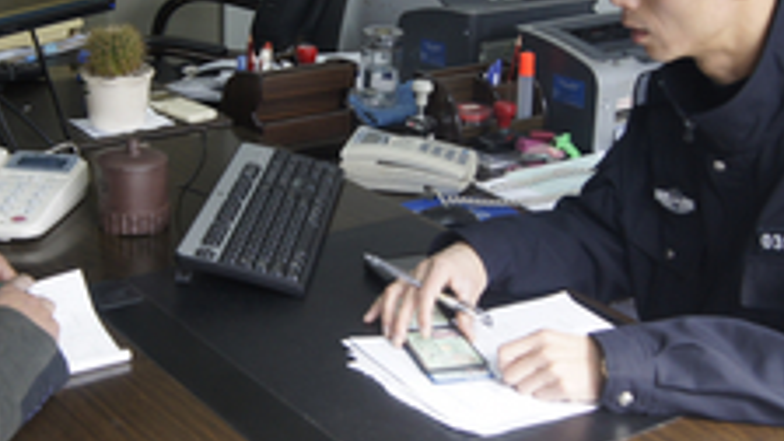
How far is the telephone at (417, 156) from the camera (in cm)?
231.6
